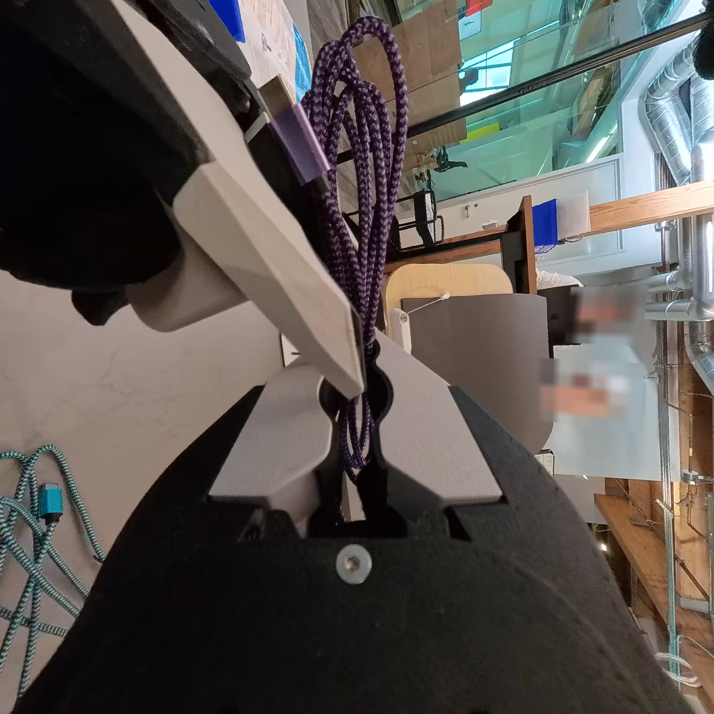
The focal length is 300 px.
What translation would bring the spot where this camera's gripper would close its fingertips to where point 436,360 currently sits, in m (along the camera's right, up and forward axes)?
(0.114, -0.021, 0.282)

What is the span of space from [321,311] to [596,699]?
7.8 cm

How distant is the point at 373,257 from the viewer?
0.11m

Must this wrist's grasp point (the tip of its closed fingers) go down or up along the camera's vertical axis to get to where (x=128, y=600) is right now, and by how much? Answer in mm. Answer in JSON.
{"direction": "down", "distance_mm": 54}

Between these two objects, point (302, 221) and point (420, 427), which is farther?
point (302, 221)

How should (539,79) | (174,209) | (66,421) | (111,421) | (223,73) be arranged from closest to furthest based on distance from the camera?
(174,209), (223,73), (66,421), (111,421), (539,79)

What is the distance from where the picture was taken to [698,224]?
217.5 cm

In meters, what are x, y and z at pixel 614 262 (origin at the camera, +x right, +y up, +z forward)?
(2.770, 1.020, 3.227)

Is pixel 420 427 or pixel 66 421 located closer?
pixel 420 427

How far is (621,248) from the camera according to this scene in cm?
319.2

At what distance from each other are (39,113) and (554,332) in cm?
192.2

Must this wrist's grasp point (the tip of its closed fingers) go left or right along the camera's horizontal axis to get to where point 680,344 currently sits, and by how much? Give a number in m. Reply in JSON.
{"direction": "right", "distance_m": 3.614}

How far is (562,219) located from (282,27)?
55.93 inches

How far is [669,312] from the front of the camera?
103.31 inches

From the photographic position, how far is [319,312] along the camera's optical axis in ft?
0.25

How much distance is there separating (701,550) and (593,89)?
19.165ft

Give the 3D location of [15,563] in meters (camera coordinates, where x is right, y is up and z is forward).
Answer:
(-0.207, -0.125, 0.182)

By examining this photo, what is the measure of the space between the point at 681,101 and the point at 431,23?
2.21 m

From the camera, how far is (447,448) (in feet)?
0.24

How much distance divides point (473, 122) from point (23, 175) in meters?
5.51

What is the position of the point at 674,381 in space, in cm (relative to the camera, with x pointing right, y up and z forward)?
(358.0, -27.9, 338.3)

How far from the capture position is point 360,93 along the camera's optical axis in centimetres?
9.4

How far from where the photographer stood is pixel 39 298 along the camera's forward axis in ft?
0.66

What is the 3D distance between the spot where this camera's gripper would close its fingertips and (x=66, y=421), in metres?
0.22

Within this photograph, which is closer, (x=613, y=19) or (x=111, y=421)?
(x=111, y=421)

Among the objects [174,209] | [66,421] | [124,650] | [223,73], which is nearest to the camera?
[124,650]

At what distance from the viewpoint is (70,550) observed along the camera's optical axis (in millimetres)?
206
